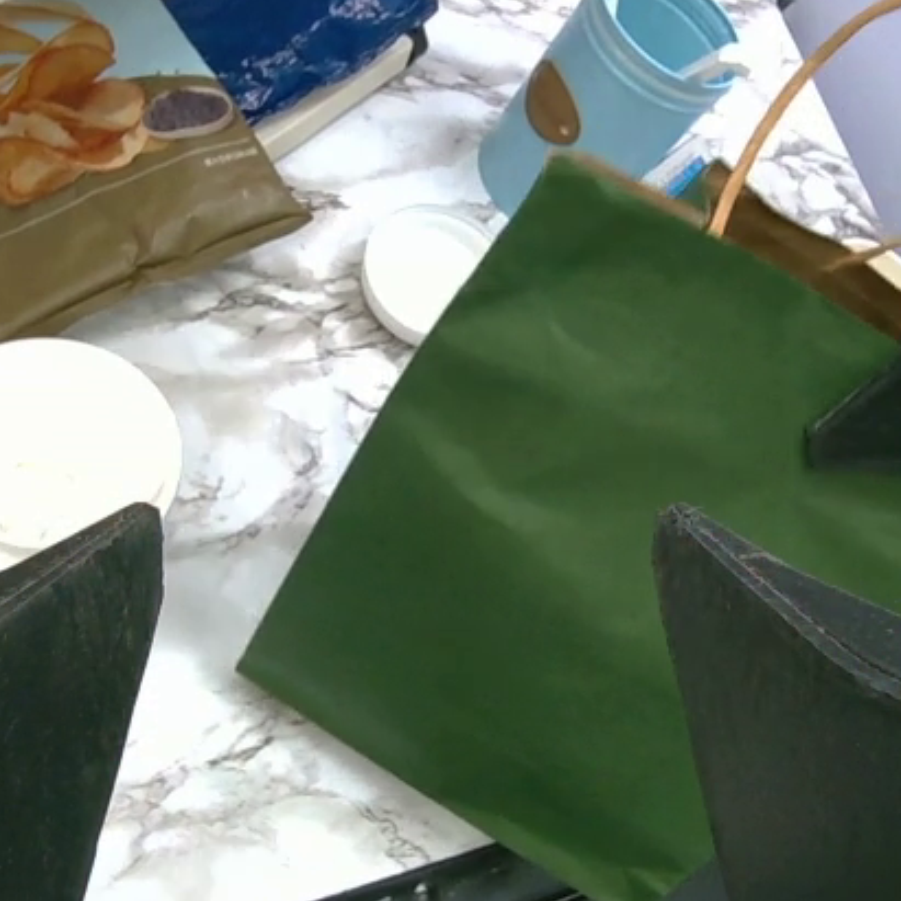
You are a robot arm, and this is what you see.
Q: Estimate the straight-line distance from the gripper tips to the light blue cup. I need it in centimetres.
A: 42.0 cm
